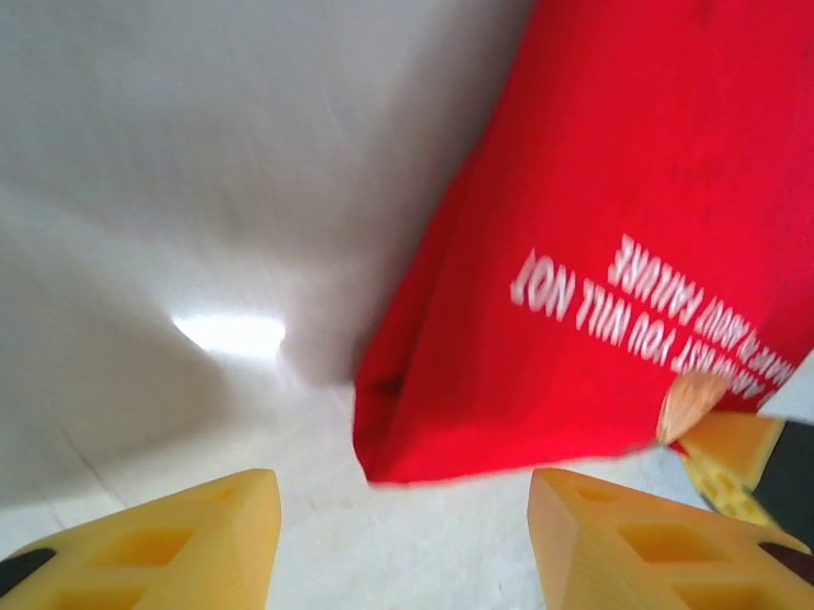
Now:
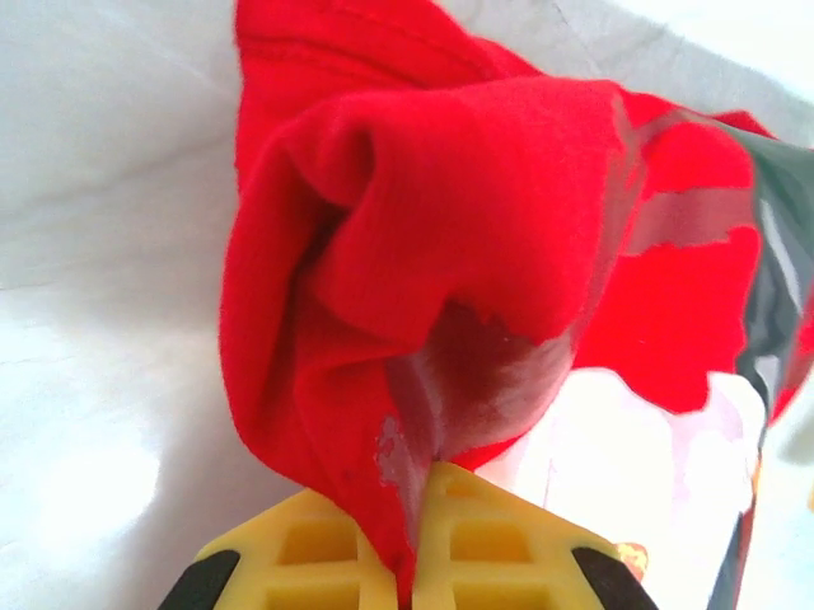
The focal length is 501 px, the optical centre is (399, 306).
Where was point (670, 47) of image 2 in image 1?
out of view
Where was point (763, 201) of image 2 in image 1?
out of view
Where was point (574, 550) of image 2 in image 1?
on the gripper
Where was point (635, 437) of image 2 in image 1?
out of view
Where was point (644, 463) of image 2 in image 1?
out of view
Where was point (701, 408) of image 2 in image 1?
out of view
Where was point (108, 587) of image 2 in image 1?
out of view
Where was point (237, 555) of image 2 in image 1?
on the gripper
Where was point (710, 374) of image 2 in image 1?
out of view
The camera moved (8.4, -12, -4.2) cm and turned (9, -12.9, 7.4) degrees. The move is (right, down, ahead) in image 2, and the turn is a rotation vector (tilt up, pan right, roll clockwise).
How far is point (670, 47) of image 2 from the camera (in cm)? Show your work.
Match in image 1: out of view, so can't triangulate
Depth by eye: about 14.2 cm
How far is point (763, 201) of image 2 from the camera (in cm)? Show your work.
Match in image 1: out of view, so can't triangulate
Depth by eye: about 10.5 cm
